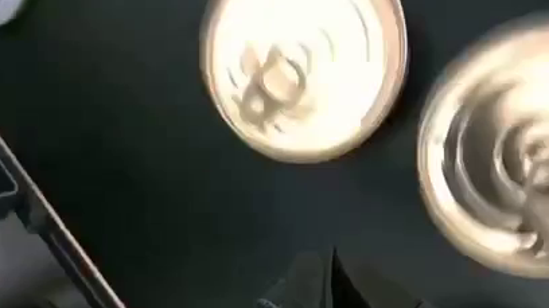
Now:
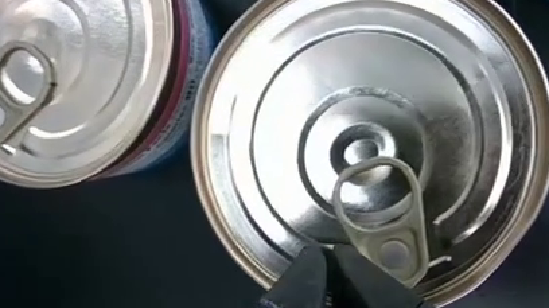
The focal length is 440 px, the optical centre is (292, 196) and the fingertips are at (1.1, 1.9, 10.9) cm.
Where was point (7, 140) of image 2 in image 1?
[264, 120]
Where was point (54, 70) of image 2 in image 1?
[305, 81]
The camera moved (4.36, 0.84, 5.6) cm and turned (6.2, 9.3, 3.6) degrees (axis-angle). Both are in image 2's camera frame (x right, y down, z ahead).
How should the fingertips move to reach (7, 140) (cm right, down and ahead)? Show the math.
In image 1: (264, 120)
Lens distortion: small
With the camera's turn undone = (264, 120) rotated by (-6.2, -9.3, -3.6) degrees = (188, 171)
Shift in x = 188 - 7 = 181 px
Pixels from centre = 188 - 292 = -104 px
Depth = (focal length * move right - pixels from centre * move ahead) / shift = (440 * 4.36 - (-104) * 5.6) / 181 = (1918.4 - (-582.4)) / 181 = 2500.8 / 181 = 13.8 cm
Right of the camera: about -9.1 cm
Down from the camera: about -1.8 cm
From the fingertips = (right, down, depth) - fingertips = (-9.1, -1.8, 13.8) - (1.1, 1.9, 10.9) = (-10.2, -3.7, 2.9) cm
Between the fingers? no
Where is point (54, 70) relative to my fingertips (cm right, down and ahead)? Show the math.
In image 1: (305, 81)
Lens distortion: small
With the camera's turn undone = (305, 81) rotated by (-6.2, -9.3, -3.6) degrees = (228, 132)
Shift in x = 228 - 54 = 174 px
Pixels from centre = 228 - 292 = -64 px
Depth = (focal length * move right - pixels from centre * move ahead) / shift = (440 * 4.36 - (-64) * 5.6) / 174 = (1918.4 - (-358.4)) / 174 = 2276.8 / 174 = 13.1 cm
Right of the camera = (x - centre x) * depth / focal length = (54 - 292) * 13.1 / 440 = -7.1 cm
Down from the camera = (y - centre y) * depth / focal length = (70 - 196) * 13.1 / 440 = -3.8 cm
From the fingertips = (right, down, depth) - fingertips = (-7.1, -3.8, 13.1) - (1.1, 1.9, 10.9) = (-8.2, -5.7, 2.2) cm
Between the fingers? no
